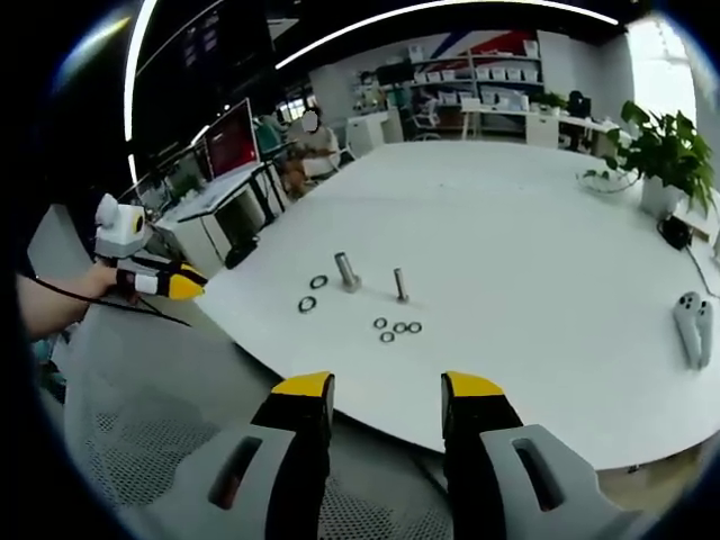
Q1. What depth would a depth sensor at the camera report for the small washers at (396, 329)?
A1. 0.315 metres

Q2. Is the thicker bolt at (345, 271) less than 0.6 metres out from the lens?
A2. Yes

Q3. What's the depth to the threaded stud at (399, 284)?
A3. 0.326 metres

Q4. Is the surface at (367, 473) nearer to the point the photo was taken from than the surface at (352, 335)?
A4. Yes

Q5. I'd like the distance from the camera to the table at (529, 214).
A5. 0.439 metres

